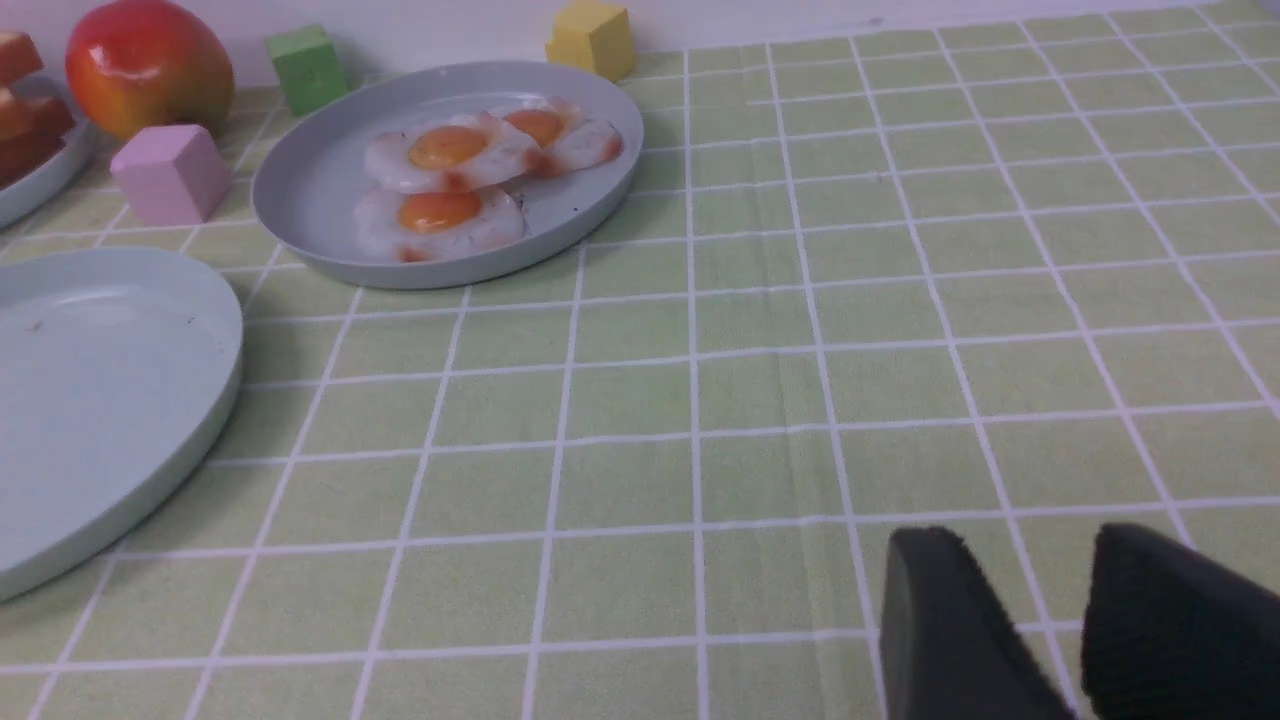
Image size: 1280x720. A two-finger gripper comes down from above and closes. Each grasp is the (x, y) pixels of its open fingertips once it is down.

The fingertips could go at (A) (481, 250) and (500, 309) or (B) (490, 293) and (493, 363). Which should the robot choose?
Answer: A

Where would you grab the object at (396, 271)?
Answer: [[476, 246], [502, 314]]

